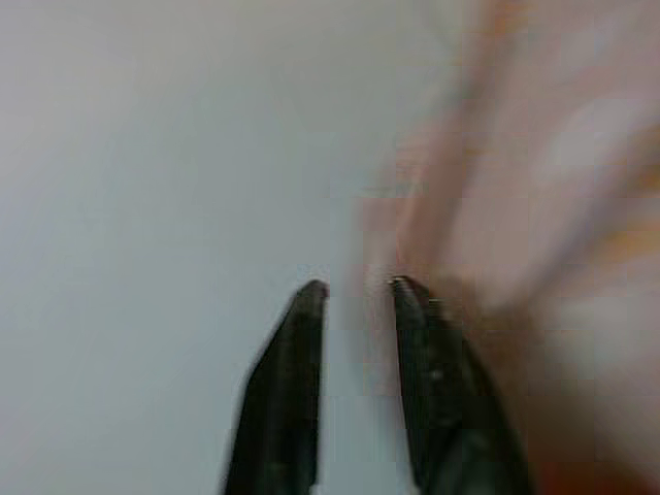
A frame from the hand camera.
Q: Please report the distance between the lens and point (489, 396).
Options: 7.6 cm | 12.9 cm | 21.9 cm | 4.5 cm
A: 7.6 cm
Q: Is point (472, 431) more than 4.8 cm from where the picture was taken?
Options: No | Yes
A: Yes
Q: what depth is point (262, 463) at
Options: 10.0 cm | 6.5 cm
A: 6.5 cm
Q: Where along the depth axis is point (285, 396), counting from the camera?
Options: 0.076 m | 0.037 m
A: 0.076 m
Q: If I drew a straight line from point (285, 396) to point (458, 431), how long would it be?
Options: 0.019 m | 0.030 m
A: 0.030 m
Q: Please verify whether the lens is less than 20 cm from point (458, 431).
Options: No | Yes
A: Yes
